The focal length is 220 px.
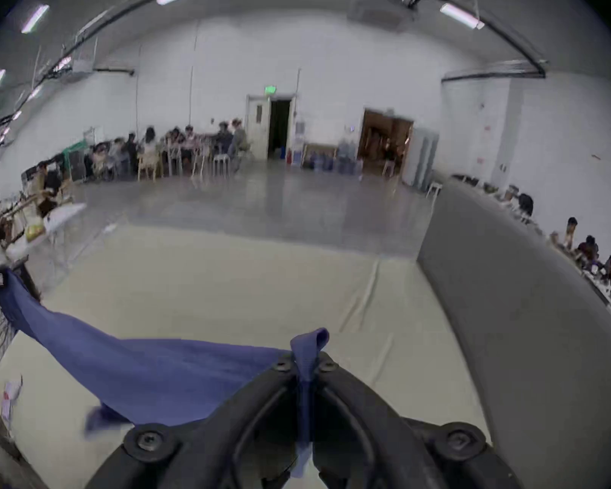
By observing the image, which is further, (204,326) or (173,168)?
(173,168)

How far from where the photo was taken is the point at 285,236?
8.188 ft

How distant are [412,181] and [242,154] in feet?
16.190

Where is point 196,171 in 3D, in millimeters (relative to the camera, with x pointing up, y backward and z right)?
(1865, -4760, -2682)

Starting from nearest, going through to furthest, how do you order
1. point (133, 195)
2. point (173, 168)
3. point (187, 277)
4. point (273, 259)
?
point (187, 277) → point (273, 259) → point (133, 195) → point (173, 168)

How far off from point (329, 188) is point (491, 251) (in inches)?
160.93

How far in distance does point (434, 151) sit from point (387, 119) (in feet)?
6.239

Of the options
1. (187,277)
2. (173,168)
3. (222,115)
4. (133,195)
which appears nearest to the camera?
(187,277)

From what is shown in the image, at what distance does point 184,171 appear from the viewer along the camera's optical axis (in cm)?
491.4

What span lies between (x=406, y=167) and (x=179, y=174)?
255.48 inches

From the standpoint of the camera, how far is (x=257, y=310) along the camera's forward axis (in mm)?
764

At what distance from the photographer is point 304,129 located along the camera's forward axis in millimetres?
5999

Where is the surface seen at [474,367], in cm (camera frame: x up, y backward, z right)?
(-41.8, -52.1, 60.2)

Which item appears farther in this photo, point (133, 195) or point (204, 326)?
point (133, 195)

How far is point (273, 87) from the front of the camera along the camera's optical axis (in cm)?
536.5

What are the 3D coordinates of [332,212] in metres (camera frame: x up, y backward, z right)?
(0.510, -3.343, 0.430)

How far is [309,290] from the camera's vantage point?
35.06 inches

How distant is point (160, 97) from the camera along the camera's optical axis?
5210mm

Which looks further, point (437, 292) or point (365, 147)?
point (365, 147)

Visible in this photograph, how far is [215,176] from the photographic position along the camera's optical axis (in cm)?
464.6

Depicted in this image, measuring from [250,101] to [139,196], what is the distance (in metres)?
4.379

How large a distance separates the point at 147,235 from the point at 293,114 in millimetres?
6084

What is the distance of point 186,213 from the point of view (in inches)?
109.65
